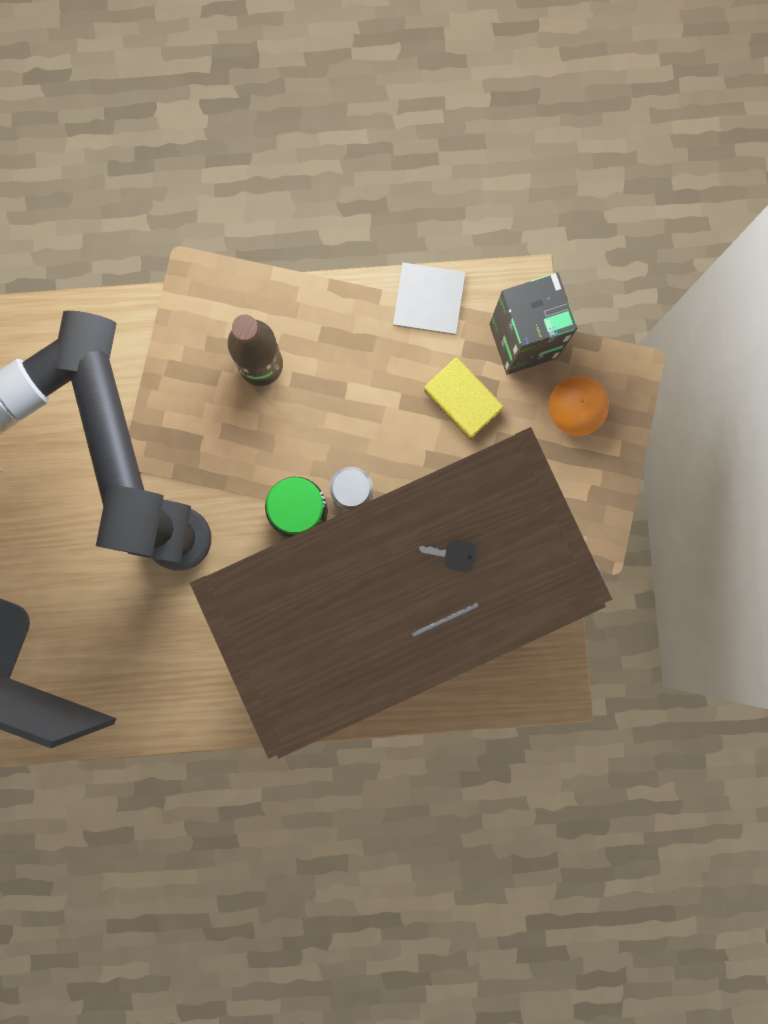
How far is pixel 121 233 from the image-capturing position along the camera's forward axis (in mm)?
2697

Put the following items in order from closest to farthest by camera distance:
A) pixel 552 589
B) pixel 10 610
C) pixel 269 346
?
1. pixel 552 589
2. pixel 269 346
3. pixel 10 610

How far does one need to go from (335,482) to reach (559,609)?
0.581 meters

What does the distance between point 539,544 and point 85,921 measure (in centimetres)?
173.0

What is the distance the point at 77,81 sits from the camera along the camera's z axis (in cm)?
272.1

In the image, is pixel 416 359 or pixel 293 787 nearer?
pixel 416 359

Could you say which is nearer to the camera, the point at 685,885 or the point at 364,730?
the point at 364,730

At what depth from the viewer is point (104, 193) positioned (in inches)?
106.41

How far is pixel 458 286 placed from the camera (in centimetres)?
185.6

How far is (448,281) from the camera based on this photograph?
6.092 feet

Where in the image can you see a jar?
(295, 506)

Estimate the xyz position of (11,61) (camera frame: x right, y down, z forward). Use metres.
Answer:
(-0.729, -0.881, 2.723)

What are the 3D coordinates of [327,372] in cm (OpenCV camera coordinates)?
(-7.5, -18.6, 185.6)

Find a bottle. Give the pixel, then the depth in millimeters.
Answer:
(255, 350), 1684 millimeters

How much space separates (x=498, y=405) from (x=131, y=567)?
52.8 centimetres

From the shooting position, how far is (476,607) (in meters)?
1.177

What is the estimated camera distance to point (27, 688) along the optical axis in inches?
66.68

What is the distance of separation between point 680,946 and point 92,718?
142.5 cm

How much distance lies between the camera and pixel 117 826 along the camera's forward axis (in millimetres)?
2605
